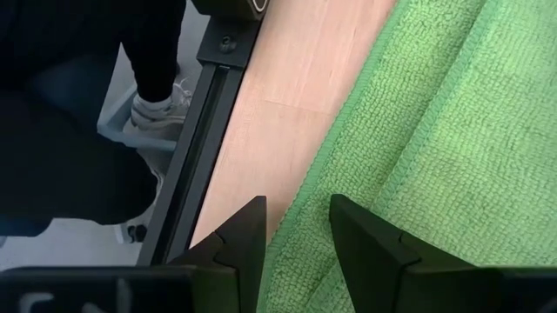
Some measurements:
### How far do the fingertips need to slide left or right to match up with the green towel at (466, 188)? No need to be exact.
right by 6 cm

